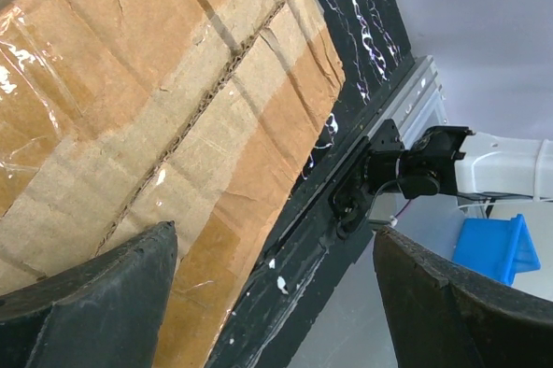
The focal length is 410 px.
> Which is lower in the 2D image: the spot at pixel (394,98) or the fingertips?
the fingertips
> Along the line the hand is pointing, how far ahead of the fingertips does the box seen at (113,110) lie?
18 mm
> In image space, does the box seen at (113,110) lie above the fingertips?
yes
